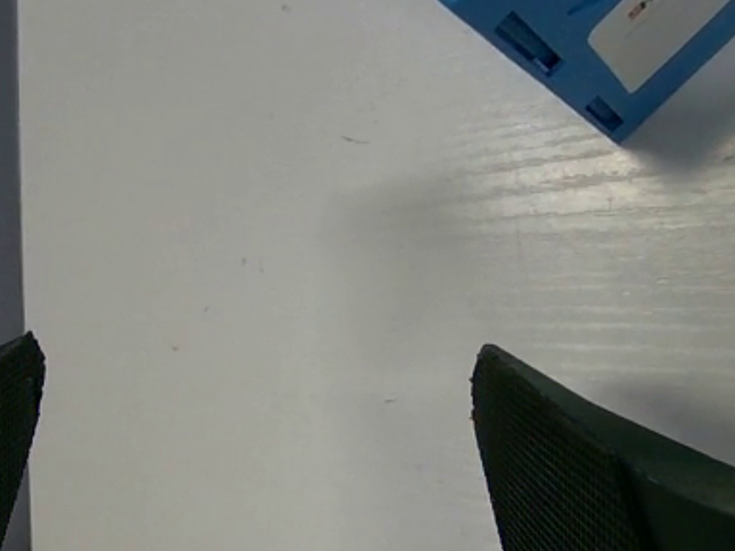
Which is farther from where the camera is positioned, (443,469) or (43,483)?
(43,483)

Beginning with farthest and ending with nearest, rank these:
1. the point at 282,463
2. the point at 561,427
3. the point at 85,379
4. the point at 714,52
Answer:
the point at 85,379 > the point at 282,463 > the point at 714,52 > the point at 561,427

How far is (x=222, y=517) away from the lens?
27.4 cm

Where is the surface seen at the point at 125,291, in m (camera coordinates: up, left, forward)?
(-0.007, 0.101, 0.303)

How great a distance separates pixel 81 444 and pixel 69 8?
195mm

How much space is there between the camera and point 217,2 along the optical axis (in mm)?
282

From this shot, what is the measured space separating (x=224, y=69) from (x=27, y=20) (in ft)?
0.429

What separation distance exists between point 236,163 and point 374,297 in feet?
0.254

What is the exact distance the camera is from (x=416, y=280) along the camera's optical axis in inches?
9.30

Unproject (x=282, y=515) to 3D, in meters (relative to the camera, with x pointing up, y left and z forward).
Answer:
(-0.084, 0.030, 0.261)

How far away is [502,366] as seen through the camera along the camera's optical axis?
13.2 cm

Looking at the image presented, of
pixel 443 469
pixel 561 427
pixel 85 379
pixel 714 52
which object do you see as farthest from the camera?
pixel 85 379

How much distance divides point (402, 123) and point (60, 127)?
0.566 feet

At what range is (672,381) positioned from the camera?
0.205 meters

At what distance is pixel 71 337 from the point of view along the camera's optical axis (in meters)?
0.318

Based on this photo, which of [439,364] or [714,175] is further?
[439,364]

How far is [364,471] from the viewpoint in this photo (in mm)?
244

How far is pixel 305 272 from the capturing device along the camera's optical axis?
0.256 metres

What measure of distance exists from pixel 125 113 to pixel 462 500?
20.2 centimetres

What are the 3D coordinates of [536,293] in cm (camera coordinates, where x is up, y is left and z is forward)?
(-0.5, -4.8, 22.0)

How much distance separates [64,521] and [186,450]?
8.7cm

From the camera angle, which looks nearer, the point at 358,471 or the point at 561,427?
the point at 561,427

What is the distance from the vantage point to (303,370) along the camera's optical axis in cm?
25.6
